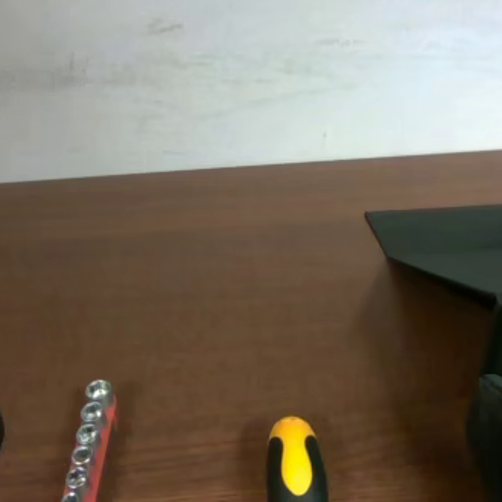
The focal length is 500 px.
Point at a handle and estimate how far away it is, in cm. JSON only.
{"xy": [294, 463], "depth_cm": 23.4}
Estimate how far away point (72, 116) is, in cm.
56.4
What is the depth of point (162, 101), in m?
0.565
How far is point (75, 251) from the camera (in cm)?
46.0
